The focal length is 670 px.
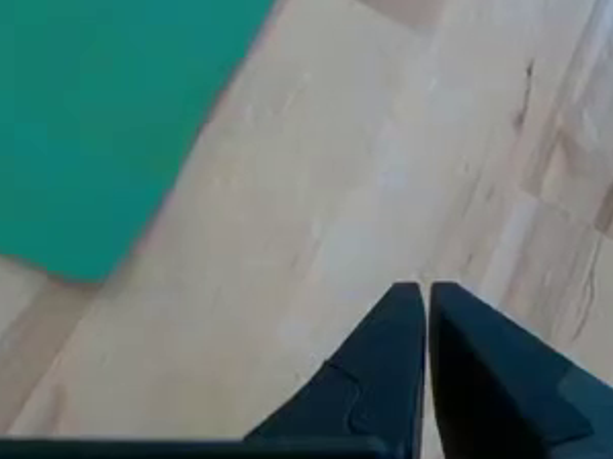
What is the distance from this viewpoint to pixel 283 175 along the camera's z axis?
18.2cm

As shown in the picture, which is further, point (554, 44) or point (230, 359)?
point (554, 44)

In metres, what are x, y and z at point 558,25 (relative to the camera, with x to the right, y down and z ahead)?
(0.083, -0.067, 0.210)

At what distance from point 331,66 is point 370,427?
14.8 cm

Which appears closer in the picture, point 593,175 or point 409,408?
point 409,408

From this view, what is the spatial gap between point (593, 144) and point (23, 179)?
0.535 feet

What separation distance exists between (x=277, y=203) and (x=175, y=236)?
0.092 feet

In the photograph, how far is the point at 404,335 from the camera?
8.4 cm

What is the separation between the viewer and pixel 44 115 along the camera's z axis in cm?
17.7

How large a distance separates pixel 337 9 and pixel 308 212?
66 mm

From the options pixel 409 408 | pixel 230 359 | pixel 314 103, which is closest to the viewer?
pixel 409 408

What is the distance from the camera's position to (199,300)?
170 mm

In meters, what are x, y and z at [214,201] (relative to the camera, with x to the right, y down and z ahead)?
(-0.024, -0.007, 0.178)

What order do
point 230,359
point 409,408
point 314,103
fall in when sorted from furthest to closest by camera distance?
point 314,103, point 230,359, point 409,408

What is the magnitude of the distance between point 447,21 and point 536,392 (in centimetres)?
16.1

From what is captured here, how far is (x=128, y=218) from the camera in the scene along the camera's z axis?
17.3cm

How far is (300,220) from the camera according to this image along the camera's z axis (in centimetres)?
18.0

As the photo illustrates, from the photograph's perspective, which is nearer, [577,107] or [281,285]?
[281,285]

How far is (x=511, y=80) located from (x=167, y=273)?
11.8cm

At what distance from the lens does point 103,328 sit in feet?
0.542

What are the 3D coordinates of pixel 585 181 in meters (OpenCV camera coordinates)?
(0.085, -0.015, 0.195)

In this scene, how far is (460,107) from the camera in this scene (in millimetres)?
196

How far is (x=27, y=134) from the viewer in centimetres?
17.5
